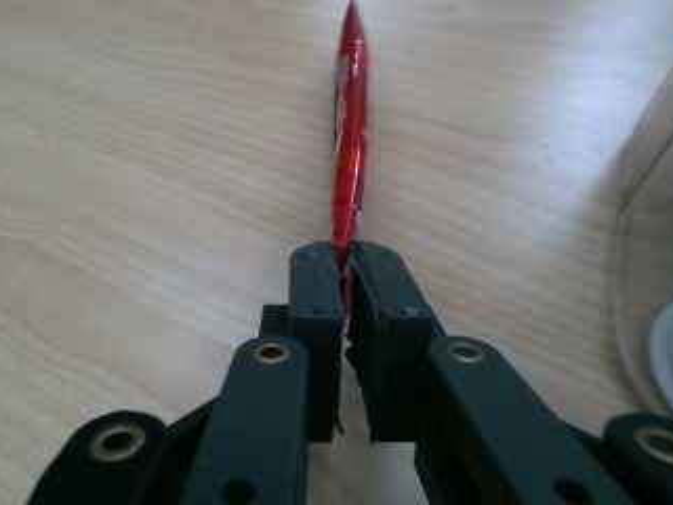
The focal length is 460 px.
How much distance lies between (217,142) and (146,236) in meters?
0.051

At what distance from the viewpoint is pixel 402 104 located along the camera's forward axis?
19.4 centimetres

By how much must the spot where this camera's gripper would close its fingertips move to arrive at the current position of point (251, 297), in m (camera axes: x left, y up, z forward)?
(0.026, -0.005, 0.023)

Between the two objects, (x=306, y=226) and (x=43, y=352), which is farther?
(x=306, y=226)

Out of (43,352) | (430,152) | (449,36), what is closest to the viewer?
(43,352)

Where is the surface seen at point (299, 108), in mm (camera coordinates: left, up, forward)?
(16, 60, 191)

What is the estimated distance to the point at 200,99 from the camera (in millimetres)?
195

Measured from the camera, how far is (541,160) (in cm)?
17.4

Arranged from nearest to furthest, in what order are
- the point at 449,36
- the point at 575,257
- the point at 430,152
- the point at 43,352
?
the point at 43,352 → the point at 575,257 → the point at 430,152 → the point at 449,36

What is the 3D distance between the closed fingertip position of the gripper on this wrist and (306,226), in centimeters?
4.5

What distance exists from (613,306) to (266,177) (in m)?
0.118

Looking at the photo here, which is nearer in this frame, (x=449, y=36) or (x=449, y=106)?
(x=449, y=106)

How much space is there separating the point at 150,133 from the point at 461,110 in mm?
128

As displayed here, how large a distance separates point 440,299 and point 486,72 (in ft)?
0.401

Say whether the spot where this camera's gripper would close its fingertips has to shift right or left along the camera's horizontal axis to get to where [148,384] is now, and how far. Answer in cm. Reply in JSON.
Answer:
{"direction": "left", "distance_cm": 5.1}

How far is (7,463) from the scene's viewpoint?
10.6 cm

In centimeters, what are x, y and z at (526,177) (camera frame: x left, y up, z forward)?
(-6.8, 2.7, 16.8)

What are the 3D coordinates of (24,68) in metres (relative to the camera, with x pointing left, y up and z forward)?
(0.154, 0.091, 0.213)

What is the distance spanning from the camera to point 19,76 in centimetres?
20.8

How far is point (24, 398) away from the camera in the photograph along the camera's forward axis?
4.55 inches

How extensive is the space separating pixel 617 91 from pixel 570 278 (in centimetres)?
10.5

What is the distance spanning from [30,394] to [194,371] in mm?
45

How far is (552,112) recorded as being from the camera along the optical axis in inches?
7.50

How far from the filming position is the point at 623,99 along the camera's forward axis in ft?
0.642

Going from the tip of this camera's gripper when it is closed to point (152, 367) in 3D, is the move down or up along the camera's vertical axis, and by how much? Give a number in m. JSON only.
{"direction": "down", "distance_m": 0.023}

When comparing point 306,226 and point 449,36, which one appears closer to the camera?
point 306,226

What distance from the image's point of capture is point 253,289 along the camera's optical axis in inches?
5.41
